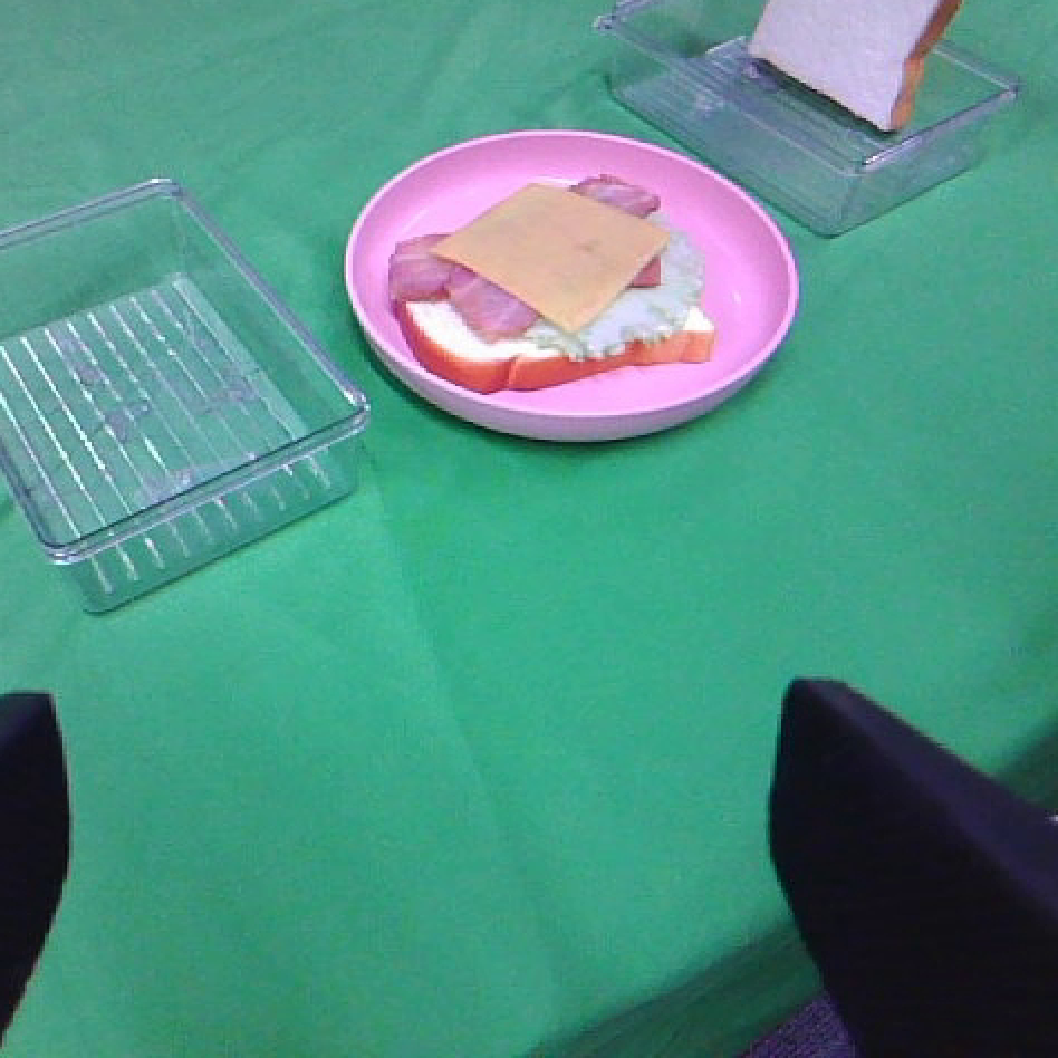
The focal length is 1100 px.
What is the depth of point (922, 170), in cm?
58.4
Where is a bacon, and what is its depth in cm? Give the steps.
Pixel: (416, 271)
Endpoints: (389, 267), (451, 267)
Apparent size = 451 - 389 = 62 px
True size ≈ 3.0 cm
Distance = focal length · true size / apparent size = 1100 · 3.0 / 62 = 53.2 cm
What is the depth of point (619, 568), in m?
0.44
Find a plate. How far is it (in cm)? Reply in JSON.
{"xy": [451, 186], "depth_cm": 57.7}
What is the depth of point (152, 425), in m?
0.49
